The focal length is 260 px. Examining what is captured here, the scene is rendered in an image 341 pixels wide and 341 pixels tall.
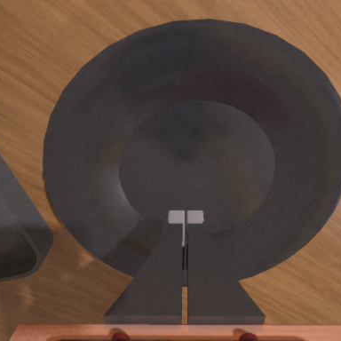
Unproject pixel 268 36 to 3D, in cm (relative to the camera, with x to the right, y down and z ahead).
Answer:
(4.1, -5.5, 10.5)

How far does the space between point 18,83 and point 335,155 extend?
0.168m

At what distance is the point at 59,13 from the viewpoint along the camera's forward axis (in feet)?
0.397

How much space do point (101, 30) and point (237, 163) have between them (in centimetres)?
9.7

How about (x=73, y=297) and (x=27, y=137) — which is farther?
(x=73, y=297)

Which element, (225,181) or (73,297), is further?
(73,297)

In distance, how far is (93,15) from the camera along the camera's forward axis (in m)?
0.121

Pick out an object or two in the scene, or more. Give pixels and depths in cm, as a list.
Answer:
- plate (198, 145): 14.6 cm

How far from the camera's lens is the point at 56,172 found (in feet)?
0.467

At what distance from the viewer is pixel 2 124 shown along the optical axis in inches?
5.84

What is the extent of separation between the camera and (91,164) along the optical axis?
0.480ft

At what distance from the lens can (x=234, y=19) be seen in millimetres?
119

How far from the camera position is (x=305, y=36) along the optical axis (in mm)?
121

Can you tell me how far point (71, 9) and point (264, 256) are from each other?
17.7 cm

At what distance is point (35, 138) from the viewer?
0.152 m

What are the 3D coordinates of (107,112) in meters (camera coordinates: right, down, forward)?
(-0.031, -0.029, 0.131)

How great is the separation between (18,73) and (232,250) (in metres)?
0.162
